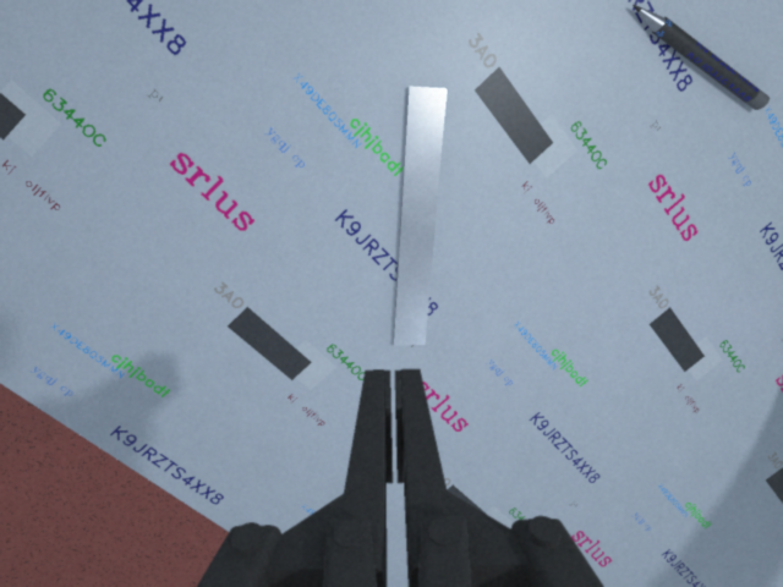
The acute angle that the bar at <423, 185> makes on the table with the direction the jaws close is 86°.
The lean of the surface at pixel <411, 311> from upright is 90°.
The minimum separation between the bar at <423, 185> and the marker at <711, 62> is 13 centimetres.
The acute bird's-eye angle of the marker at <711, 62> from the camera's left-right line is 28°.
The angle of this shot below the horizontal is 70°.
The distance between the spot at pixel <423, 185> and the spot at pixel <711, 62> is 21 centimetres.
